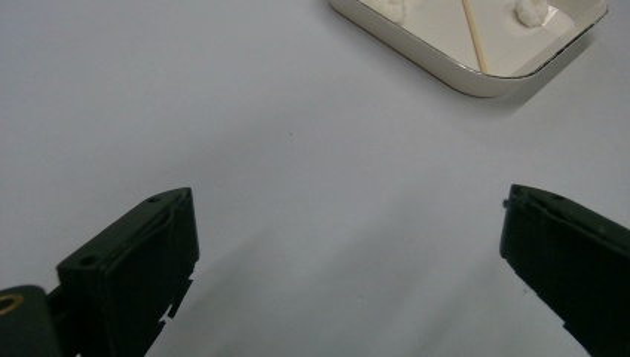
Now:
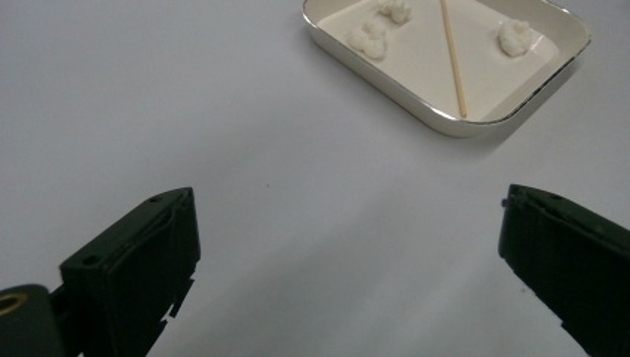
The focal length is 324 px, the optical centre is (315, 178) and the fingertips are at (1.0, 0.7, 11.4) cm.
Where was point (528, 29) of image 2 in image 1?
[544, 1]
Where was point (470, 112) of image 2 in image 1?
[490, 71]
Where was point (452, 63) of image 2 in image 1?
[470, 30]
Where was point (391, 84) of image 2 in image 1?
[413, 40]
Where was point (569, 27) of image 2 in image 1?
[583, 2]
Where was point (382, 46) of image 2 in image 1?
[401, 11]
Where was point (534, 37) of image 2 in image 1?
[550, 9]
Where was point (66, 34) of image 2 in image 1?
out of view
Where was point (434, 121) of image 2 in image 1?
[457, 76]
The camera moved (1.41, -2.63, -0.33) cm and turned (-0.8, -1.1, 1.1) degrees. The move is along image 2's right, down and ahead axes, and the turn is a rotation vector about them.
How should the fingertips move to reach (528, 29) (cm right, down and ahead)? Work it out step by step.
Match in image 1: (544, 1)
Lens distortion: small
With the camera's turn undone = (544, 1) rotated by (0.8, 1.1, -1.1) degrees = (552, -12)
Parallax in y = -12 − 29 = -41 px
Pixels from centre = -12 − 178 = -190 px
Depth = (focal length × move down − pixels from centre × move ahead) ÷ parallax = (324 × (-2.63) − (-190) × (-0.33)) ÷ (-41) = (-852.12 − 62.7) ÷ (-41) = -914.82 ÷ (-41) = 22.3 cm
Right of the camera ≈ 14.8 cm
Down from the camera ≈ -10.4 cm
Offset = (right, down, depth) − fingertips = (14.8, -10.4, 22.3) − (1.0, 0.7, 11.4) = (13.8, -11.1, 10.9) cm
If I closed now, would that point be between the fingertips? no
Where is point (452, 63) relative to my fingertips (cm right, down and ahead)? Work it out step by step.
Match in image 1: (470, 30)
Lens distortion: small
With the camera's turn undone = (470, 30) rotated by (0.8, 1.1, -1.1) degrees = (476, 20)
Parallax in y = 20 − 63 = -43 px
Pixels from centre = 20 − 178 = -158 px
Depth = (focal length × move down − pixels from centre × move ahead) ÷ parallax = (324 × (-2.63) − (-158) × (-0.33)) ÷ (-43) = (-852.12 − 52.14) ÷ (-43) = -904.26 ÷ (-43) = 21.0 cm
Right of the camera = (x − centre x) × depth ÷ focal length = (452 − 315) × 21.0 ÷ 324 = 8.9 cm
Down from the camera = (y − centre y) × depth ÷ focal length = (63 − 178) × 21.0 ÷ 324 = -7.5 cm
Offset = (right, down, depth) − fingertips = (8.9, -7.5, 21.0) − (1.0, 0.7, 11.4) = (7.9, -8.2, 9.6) cm
If I closed now, would that point be between the fingertips? no
